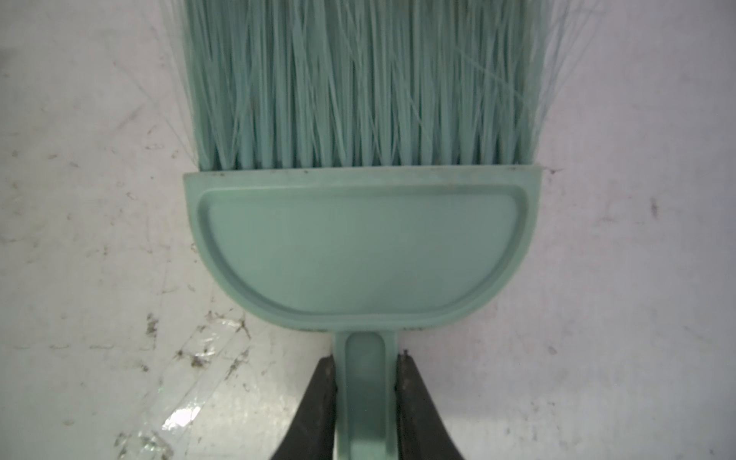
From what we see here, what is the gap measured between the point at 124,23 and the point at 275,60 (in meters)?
0.062

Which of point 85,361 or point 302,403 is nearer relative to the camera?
point 302,403

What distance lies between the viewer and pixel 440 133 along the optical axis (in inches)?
3.47

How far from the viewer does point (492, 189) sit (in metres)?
0.087

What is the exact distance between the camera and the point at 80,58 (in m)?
0.093

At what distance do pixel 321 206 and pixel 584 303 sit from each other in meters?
0.103

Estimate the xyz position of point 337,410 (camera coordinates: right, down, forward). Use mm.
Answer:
(-11, 58, 91)

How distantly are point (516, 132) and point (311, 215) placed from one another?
0.076 m

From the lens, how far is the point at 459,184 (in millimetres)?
85

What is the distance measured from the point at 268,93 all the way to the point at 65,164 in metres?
0.084

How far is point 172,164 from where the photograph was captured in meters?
0.095

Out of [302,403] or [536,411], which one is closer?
[302,403]

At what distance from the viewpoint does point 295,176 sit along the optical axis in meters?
0.085

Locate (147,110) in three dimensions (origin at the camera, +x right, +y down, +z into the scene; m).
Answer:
(-0.083, -0.042, 0.094)

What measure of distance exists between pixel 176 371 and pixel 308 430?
0.068 metres

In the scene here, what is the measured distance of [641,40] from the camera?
0.309 ft

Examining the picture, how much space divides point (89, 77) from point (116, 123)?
0.019 meters

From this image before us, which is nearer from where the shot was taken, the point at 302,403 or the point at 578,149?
the point at 302,403

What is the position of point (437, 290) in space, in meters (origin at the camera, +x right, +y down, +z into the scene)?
(0.024, 0.019, 0.089)

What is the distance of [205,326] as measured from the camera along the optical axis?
3.88 inches

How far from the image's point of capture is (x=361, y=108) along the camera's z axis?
0.087m
